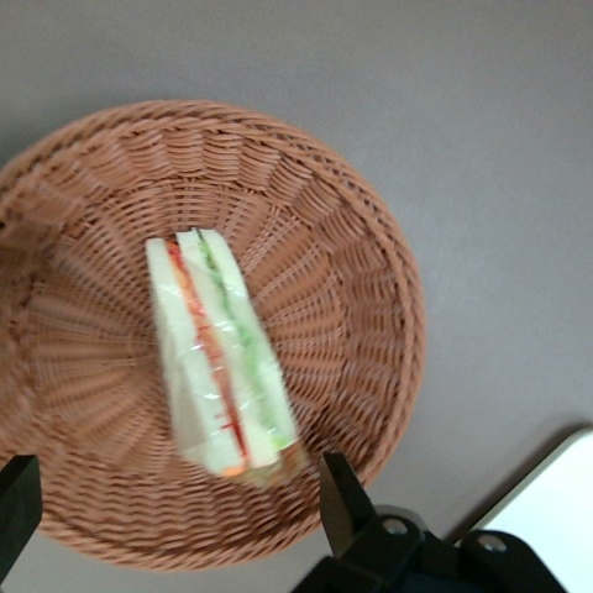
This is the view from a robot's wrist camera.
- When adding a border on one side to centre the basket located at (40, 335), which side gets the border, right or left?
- Left.
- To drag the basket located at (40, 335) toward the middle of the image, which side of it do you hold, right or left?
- Right.
